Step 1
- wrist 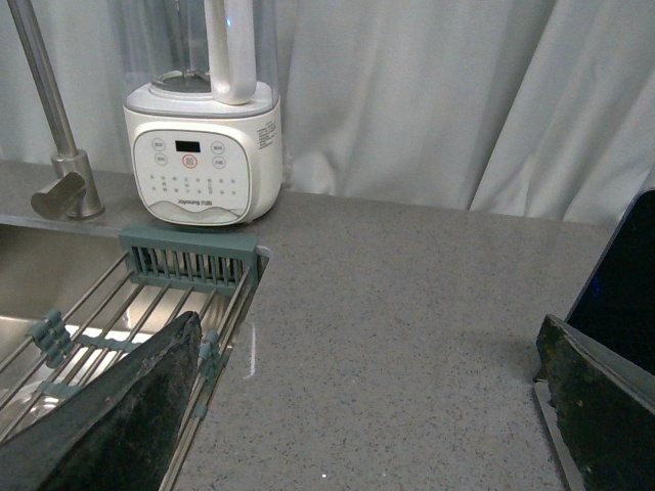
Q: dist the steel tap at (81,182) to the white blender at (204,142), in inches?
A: Straight line: 8.2 inches.
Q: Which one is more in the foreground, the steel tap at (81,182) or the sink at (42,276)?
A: The steel tap, I think.
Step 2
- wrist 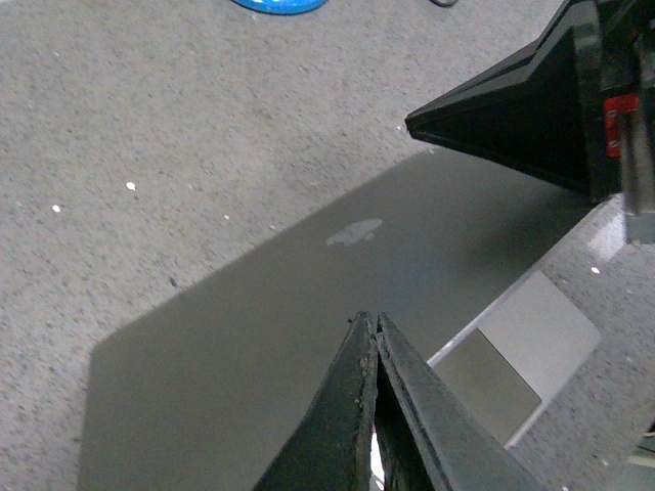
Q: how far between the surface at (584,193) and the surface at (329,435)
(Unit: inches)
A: Around 5.0 inches, point to point.
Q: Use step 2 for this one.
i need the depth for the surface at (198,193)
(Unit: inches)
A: Somewhere near 12.8 inches.
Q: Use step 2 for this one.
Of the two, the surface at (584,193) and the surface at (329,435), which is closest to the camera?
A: The nearer one is the surface at (329,435).
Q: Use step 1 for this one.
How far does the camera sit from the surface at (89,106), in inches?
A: The surface at (89,106) sits about 27.0 inches away.
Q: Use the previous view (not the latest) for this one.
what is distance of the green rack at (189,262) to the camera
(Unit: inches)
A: Maybe 22.9 inches.
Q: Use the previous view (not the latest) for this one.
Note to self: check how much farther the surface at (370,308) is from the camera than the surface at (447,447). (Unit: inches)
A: Roughly 5.5 inches farther from the camera.
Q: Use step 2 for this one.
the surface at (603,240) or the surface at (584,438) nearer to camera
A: The surface at (584,438), I think.
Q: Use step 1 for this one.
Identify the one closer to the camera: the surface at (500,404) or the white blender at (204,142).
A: The surface at (500,404) is nearer.
